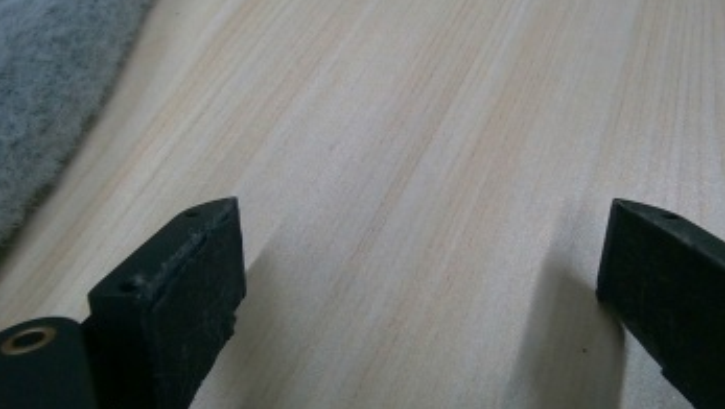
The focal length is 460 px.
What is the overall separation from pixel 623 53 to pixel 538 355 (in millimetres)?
100

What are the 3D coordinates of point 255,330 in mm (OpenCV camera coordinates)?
(-24, 29, 104)

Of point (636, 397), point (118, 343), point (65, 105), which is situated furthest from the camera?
point (65, 105)

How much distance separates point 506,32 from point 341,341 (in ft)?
0.355

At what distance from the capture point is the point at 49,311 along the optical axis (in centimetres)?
10.7

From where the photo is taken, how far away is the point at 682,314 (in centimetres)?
7.1

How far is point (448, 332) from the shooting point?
10.3 cm

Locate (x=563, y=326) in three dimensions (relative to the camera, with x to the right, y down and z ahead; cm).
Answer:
(4.6, 2.8, 10.3)

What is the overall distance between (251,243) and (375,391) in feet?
0.150

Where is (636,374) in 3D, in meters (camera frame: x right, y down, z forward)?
(0.061, 0.038, 0.098)

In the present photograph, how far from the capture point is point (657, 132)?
125mm

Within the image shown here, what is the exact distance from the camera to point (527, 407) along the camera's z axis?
3.77 inches

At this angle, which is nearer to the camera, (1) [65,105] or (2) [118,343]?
(2) [118,343]

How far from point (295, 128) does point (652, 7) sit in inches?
5.01

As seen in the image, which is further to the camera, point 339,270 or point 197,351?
point 339,270

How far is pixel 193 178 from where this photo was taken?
122 millimetres

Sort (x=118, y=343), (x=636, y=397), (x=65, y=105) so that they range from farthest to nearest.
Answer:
(x=65, y=105) > (x=636, y=397) > (x=118, y=343)

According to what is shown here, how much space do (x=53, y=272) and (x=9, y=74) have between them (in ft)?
0.169

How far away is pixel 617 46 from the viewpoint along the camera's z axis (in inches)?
5.50

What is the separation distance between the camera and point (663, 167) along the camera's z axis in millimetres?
120

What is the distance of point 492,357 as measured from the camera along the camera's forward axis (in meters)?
0.100

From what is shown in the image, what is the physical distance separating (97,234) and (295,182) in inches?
1.98

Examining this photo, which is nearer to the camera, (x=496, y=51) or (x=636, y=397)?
(x=636, y=397)
